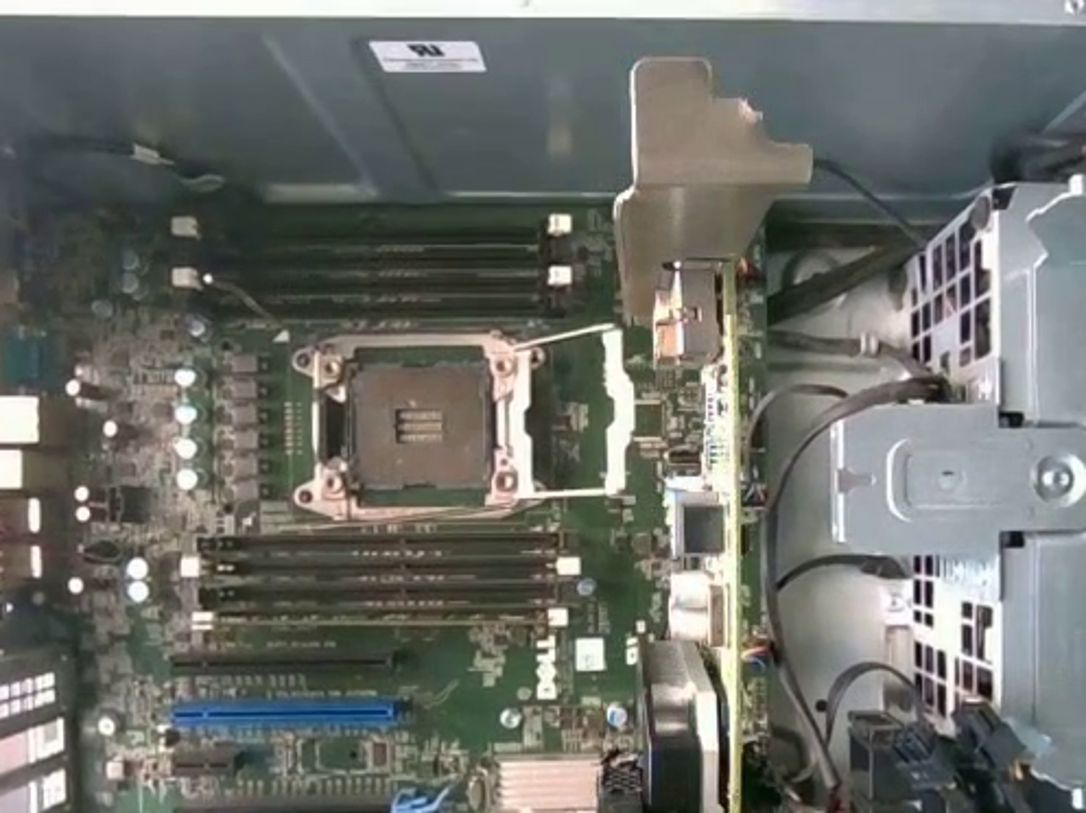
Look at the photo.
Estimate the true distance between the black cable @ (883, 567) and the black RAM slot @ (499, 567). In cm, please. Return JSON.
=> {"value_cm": 16.3}
